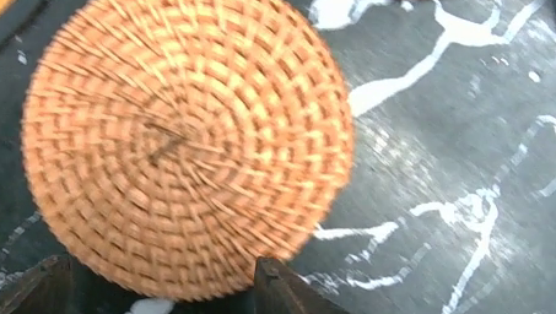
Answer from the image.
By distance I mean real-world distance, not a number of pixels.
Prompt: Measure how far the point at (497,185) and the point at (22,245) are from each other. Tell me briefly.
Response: Roughly 14.8 cm.

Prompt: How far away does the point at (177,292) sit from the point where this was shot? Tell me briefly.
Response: Roughly 15.9 cm.

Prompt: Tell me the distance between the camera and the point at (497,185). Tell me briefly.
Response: 16.8 cm from the camera.

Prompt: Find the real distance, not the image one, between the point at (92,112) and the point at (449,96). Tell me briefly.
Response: Around 10.5 cm.

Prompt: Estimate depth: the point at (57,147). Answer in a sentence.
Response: It's 15.6 cm away.

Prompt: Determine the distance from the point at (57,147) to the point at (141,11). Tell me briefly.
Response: 4.8 cm

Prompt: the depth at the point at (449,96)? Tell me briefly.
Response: Roughly 16.6 cm from the viewpoint.

